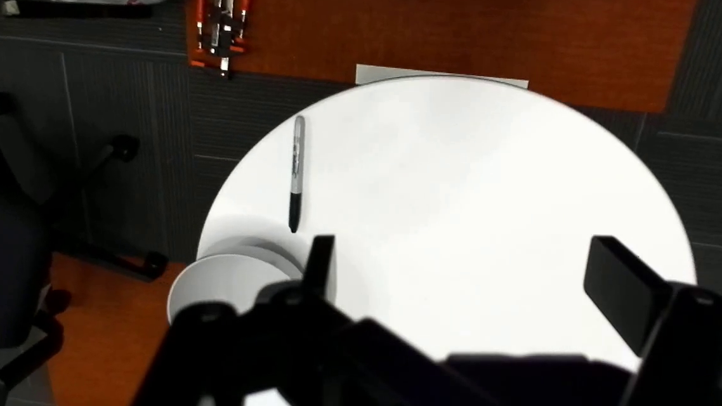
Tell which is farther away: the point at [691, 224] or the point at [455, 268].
the point at [691, 224]
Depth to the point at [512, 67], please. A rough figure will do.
118 cm
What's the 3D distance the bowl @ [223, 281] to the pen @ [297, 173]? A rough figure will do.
17 cm
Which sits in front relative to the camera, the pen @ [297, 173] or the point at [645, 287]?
the point at [645, 287]
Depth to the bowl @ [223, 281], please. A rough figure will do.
58 cm
